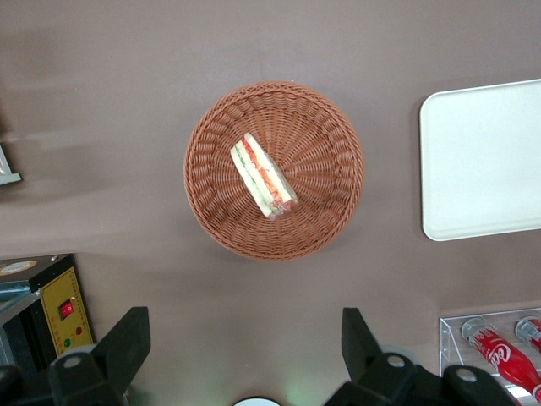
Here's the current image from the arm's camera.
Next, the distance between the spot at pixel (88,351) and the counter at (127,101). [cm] 53.5 centimeters
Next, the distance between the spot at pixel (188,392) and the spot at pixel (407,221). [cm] 57.1 centimeters
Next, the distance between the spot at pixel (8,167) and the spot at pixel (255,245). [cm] 45.3 centimeters
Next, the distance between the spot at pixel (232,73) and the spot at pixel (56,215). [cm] 41.3 centimeters
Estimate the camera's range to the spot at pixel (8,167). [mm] 571 millimeters
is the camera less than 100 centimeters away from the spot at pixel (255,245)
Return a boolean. true
